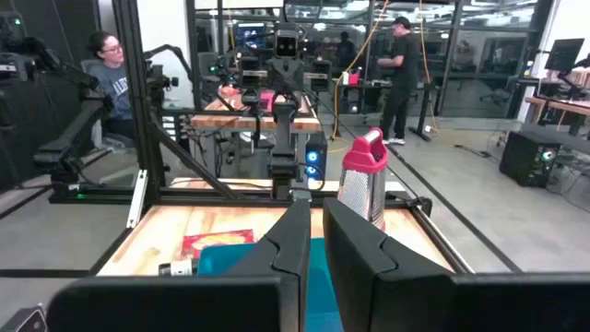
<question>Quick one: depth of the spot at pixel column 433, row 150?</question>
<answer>Estimated at 3.91 meters.</answer>
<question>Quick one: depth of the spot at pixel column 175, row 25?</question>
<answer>Estimated at 2.35 meters.</answer>
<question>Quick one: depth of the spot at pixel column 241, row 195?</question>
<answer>Estimated at 0.84 meters.</answer>
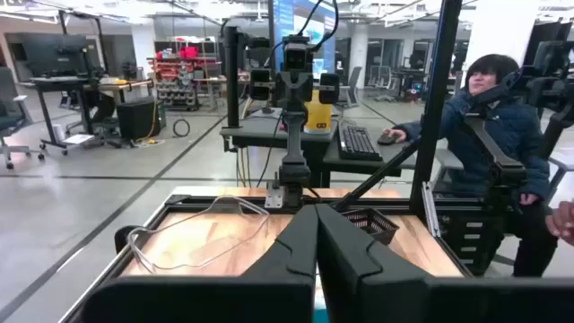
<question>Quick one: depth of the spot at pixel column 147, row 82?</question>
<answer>Estimated at 4.86 meters.</answer>
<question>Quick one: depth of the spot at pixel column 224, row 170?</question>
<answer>Estimated at 3.49 meters.</answer>
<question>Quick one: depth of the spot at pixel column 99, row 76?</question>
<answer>Estimated at 4.01 meters.</answer>
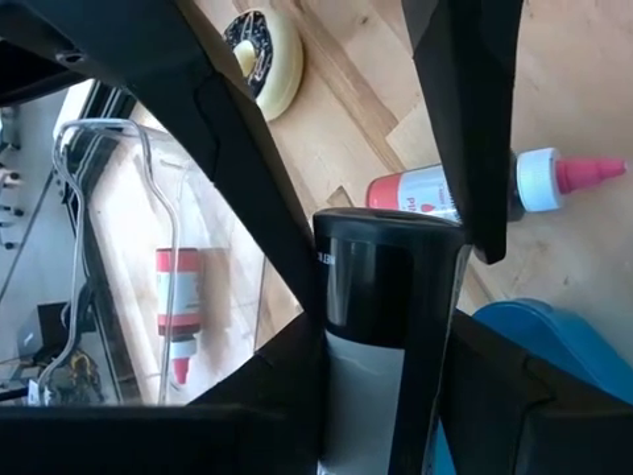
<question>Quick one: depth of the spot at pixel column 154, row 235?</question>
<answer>Estimated at 0.47 meters.</answer>
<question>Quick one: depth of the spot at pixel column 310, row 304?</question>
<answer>Estimated at 0.09 meters.</answer>
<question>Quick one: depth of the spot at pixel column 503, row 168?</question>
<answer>Estimated at 0.08 meters.</answer>
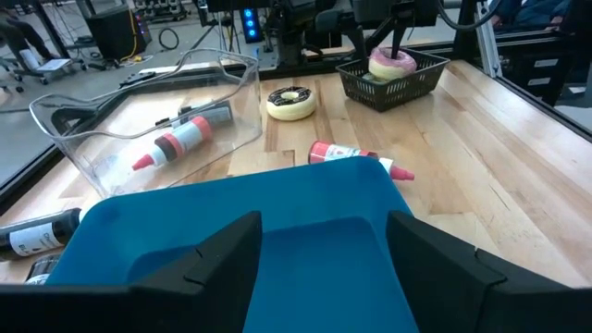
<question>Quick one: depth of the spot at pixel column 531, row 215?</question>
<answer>Estimated at 0.28 meters.</answer>
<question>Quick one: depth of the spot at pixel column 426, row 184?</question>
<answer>Estimated at 0.33 meters.</answer>
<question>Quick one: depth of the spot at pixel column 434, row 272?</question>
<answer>Estimated at 0.08 meters.</answer>
